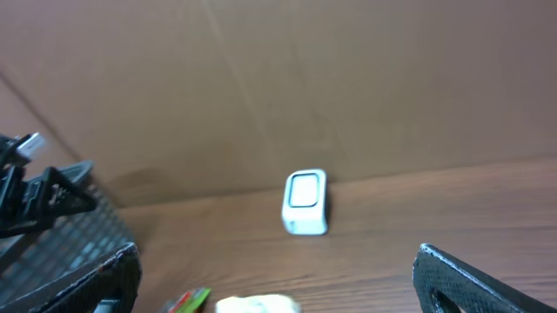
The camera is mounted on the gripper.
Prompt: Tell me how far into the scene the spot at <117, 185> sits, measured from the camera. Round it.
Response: 1.01m.

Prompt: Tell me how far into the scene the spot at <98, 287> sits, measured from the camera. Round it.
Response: 0.07m.

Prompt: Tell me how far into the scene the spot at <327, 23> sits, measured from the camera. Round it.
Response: 0.52m.

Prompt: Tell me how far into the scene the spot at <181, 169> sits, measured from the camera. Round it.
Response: 0.86m.

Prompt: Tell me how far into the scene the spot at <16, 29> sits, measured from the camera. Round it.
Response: 0.73m.

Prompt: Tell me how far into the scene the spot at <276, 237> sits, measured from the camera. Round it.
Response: 0.65m.

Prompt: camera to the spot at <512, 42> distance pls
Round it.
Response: 0.46m.

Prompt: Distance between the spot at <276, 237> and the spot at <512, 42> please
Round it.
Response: 0.57m.

